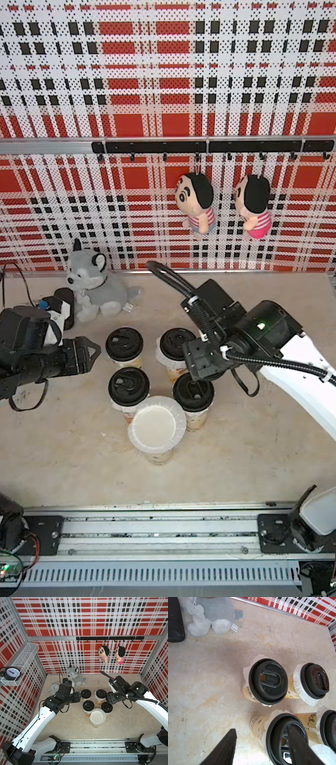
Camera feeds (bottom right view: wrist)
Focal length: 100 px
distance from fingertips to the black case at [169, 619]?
The gap is 15.3 inches.
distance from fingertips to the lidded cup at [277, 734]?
The gap is 3.1 inches.
